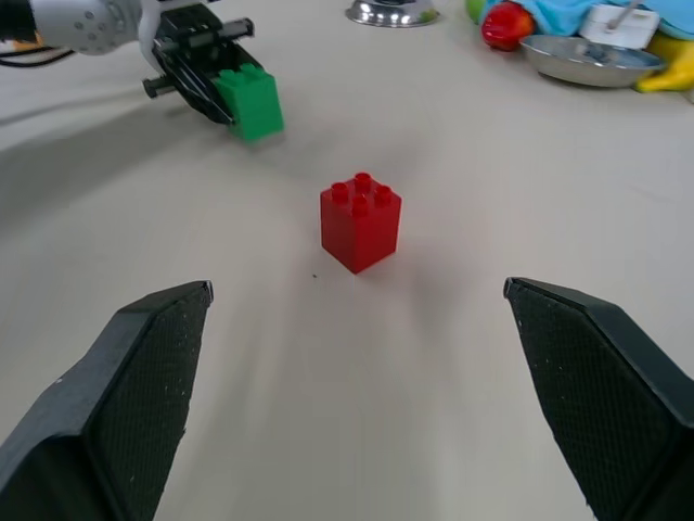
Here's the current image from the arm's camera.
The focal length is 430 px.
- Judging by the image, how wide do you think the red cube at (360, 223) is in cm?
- about 4.4 centimeters
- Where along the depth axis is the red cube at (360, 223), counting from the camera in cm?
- about 21.5 centimeters
